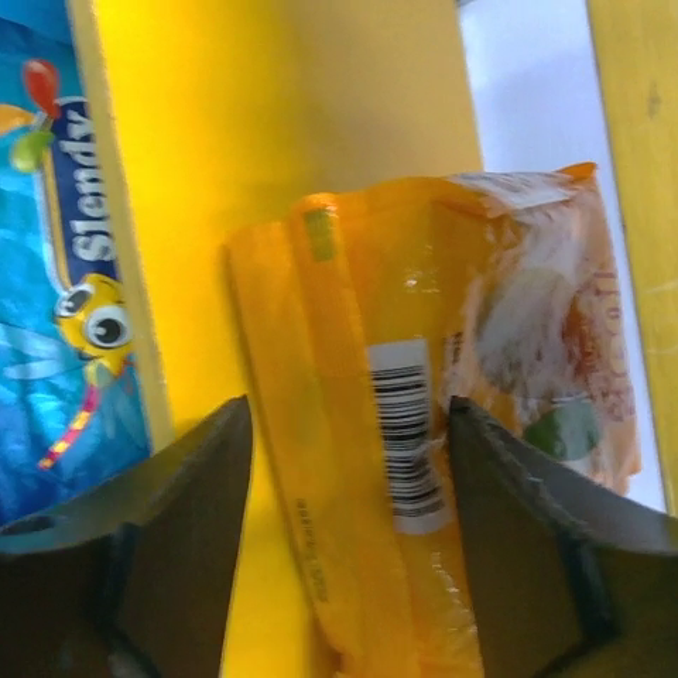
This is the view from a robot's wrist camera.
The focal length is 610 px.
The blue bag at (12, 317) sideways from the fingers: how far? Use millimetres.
129 to the left
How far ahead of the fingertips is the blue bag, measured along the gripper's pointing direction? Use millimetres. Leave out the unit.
72
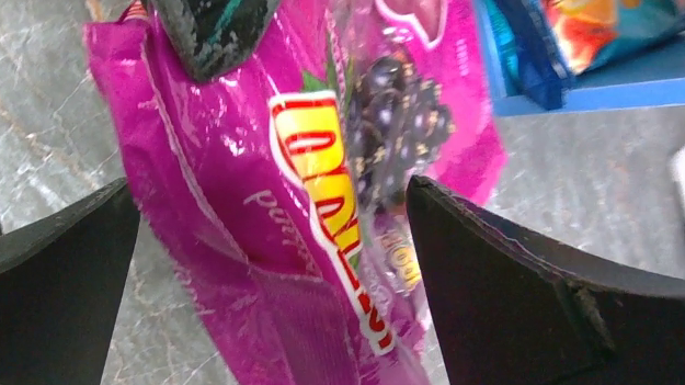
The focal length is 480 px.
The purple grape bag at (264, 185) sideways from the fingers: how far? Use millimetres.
1 to the left
